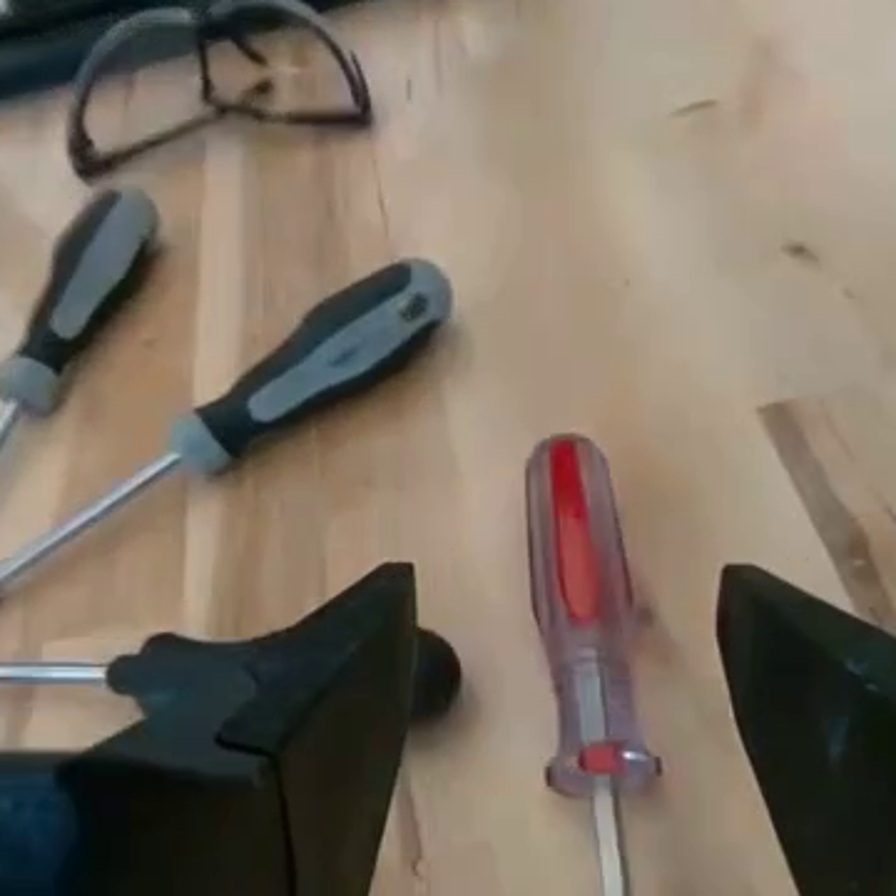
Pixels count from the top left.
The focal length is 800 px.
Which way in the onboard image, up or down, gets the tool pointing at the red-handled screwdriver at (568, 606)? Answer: It has to go down to point at the red-handled screwdriver at (568, 606).
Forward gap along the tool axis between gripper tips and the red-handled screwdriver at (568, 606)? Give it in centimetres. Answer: Estimated 7.0 cm.
